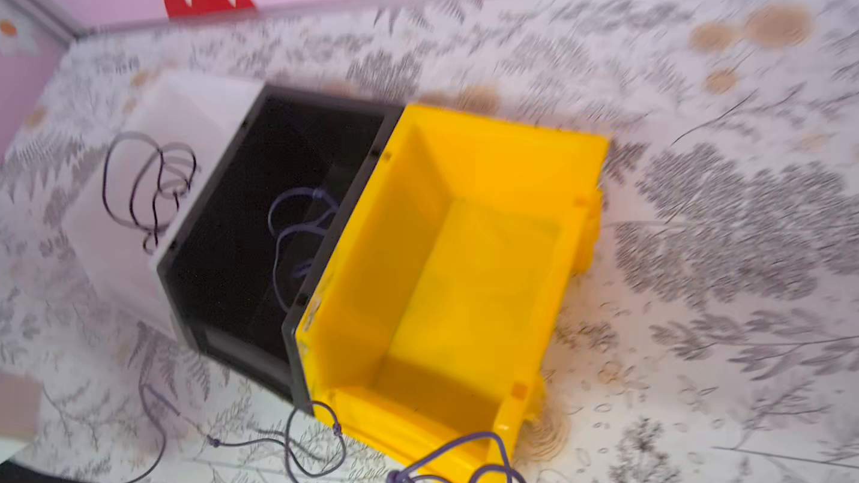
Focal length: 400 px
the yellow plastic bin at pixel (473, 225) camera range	29.1 centimetres
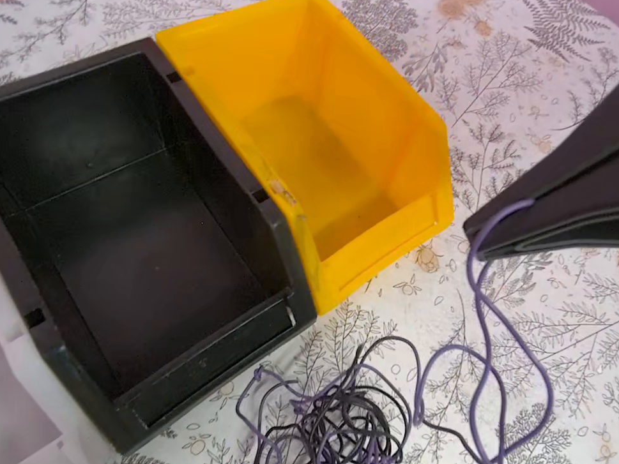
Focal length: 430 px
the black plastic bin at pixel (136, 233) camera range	27.8 centimetres
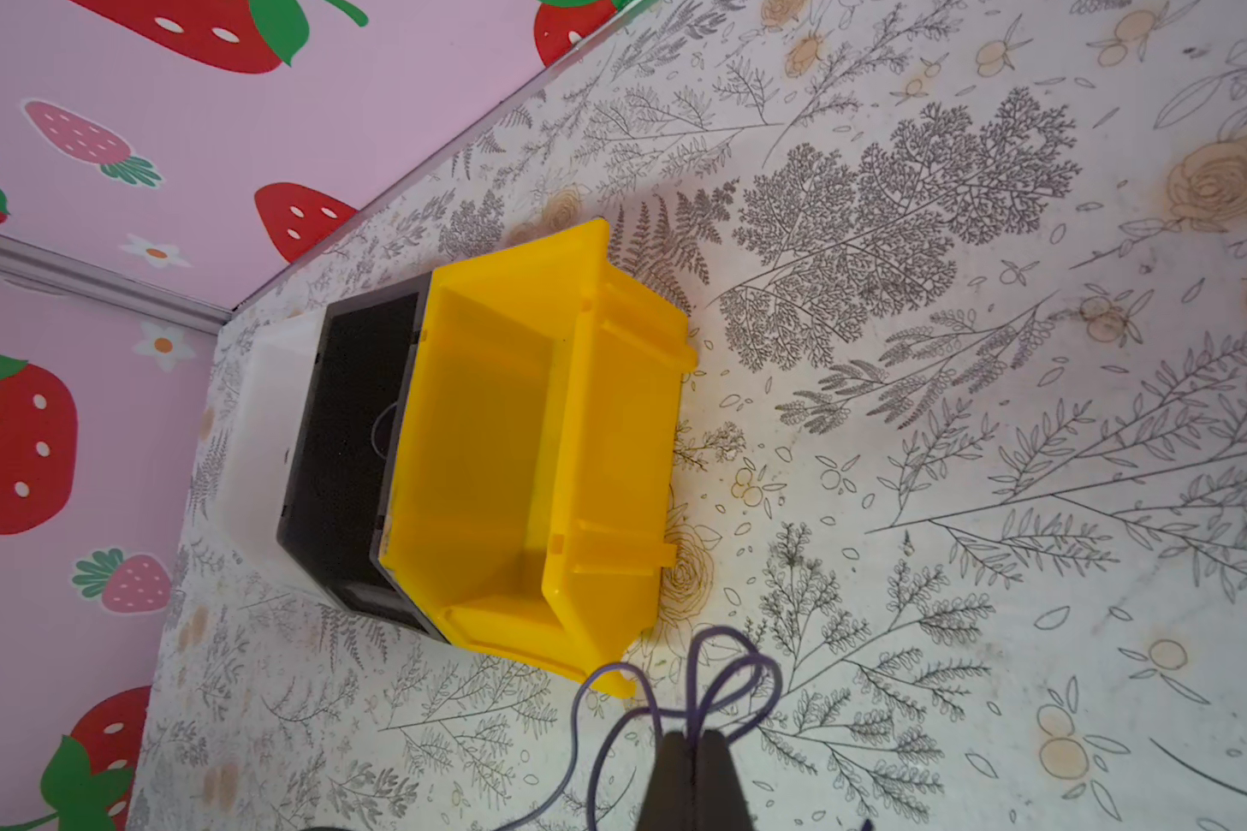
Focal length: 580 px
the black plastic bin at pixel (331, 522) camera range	36.1 centimetres
